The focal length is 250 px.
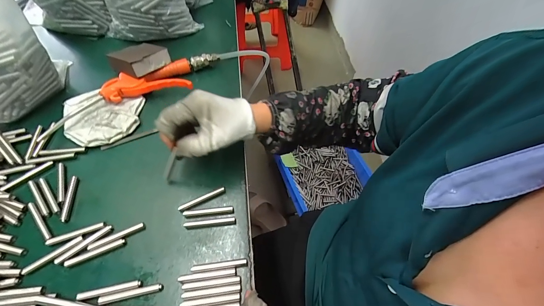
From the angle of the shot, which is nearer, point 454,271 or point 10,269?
point 454,271

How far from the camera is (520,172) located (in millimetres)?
155

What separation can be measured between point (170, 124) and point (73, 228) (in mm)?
171

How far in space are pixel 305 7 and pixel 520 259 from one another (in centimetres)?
232.6

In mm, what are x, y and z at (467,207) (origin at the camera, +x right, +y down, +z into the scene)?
(136, 38, 175)

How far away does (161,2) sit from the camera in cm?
43.9

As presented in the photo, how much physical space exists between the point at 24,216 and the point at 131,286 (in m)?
0.17

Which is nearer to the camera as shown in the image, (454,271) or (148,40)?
(454,271)

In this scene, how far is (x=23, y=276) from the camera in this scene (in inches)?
10.15

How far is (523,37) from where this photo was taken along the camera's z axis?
0.650 feet

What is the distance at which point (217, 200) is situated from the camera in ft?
1.02

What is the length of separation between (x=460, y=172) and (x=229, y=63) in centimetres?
40.3

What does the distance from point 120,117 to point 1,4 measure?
186 millimetres

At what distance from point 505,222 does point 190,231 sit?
0.917 ft

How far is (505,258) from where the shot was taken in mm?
158

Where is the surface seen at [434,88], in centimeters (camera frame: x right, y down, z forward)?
(15.9, -6.3, 24.6)

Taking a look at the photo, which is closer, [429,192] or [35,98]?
[429,192]

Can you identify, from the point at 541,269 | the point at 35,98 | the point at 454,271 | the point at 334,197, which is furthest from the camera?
the point at 334,197

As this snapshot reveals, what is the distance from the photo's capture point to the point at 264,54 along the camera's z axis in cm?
54.2

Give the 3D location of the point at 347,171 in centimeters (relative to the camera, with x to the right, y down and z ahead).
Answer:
(31.5, 7.5, 105.0)

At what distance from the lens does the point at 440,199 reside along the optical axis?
0.18 meters

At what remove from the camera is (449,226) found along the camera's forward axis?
18.3 centimetres

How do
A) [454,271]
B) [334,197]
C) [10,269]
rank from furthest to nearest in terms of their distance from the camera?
[334,197], [10,269], [454,271]
